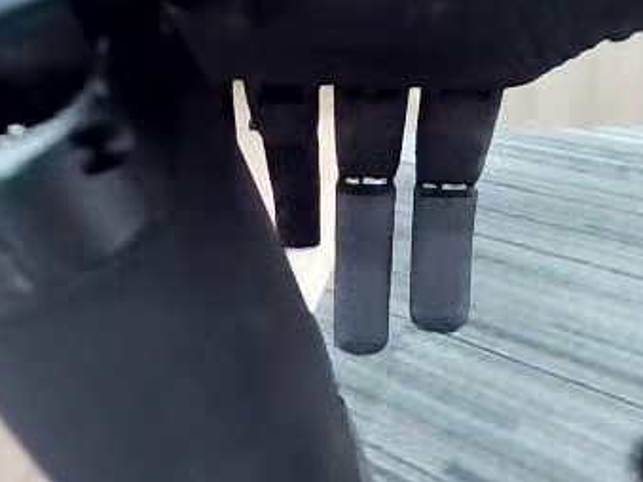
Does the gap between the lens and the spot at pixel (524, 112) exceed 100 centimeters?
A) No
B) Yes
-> A) No
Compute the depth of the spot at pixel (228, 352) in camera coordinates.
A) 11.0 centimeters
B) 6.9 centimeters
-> B) 6.9 centimeters
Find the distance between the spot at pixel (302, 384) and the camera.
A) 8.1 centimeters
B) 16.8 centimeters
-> A) 8.1 centimeters
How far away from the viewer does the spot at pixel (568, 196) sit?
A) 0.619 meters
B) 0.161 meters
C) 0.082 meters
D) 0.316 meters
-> A) 0.619 meters
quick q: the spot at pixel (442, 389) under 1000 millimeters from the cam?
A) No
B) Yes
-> B) Yes
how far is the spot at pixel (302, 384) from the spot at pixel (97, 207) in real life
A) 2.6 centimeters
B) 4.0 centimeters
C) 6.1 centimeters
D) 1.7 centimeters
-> B) 4.0 centimeters
